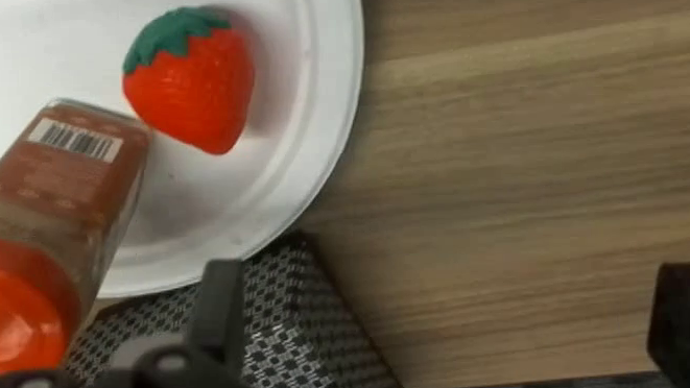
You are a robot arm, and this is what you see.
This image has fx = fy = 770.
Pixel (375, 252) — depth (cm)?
32.7 cm

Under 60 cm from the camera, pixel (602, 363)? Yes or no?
yes

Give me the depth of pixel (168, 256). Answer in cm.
31.1 cm

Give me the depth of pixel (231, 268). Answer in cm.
15.0 cm

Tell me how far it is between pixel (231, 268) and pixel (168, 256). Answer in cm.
16.9 cm

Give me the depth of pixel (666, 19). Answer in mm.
268 mm

